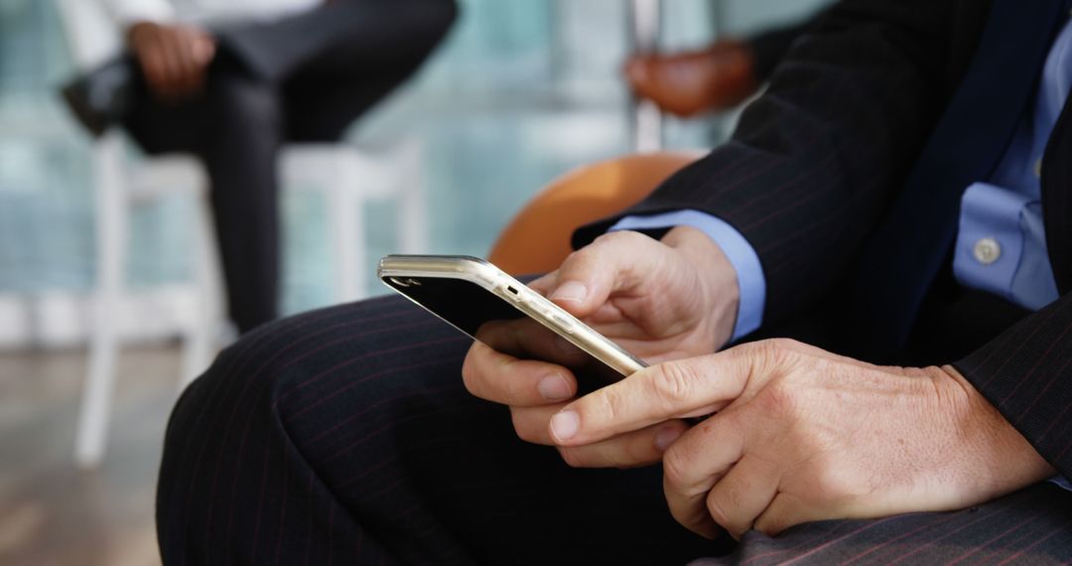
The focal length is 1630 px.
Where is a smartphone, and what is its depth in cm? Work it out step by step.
Pixel: (505, 313)
Edges: (380, 259), (633, 371)
Size in pixels = √((633 − 380)² + (371 − 259)²) = 277 px
True size ≈ 11.1 cm
Depth = focal length × true size ÷ size in pixels = 1630 × 11.1 ÷ 277 = 65.3 cm
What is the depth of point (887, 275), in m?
0.847
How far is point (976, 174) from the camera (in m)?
0.826
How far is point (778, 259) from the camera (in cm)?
82.3
